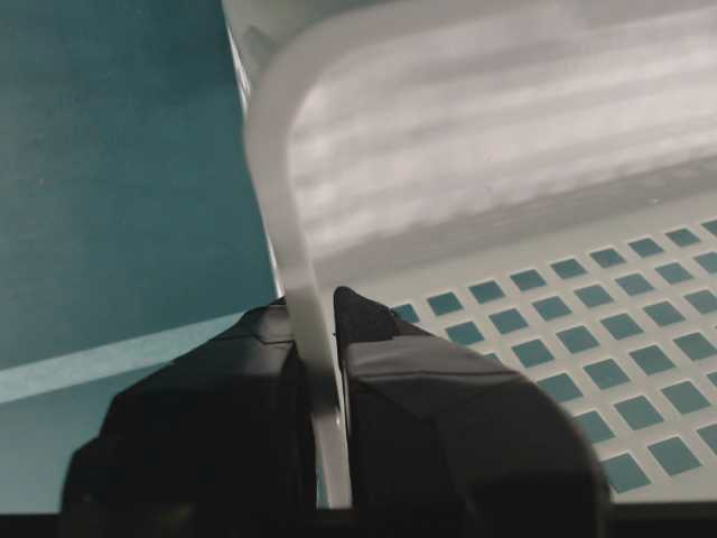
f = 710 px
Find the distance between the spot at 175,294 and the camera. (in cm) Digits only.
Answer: 24.6
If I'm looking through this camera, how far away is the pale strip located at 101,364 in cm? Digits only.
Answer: 24.9
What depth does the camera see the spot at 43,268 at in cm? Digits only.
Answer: 22.7
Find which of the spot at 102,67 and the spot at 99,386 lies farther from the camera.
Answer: spot at 99,386
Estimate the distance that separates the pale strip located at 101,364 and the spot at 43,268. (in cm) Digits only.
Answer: 4.2
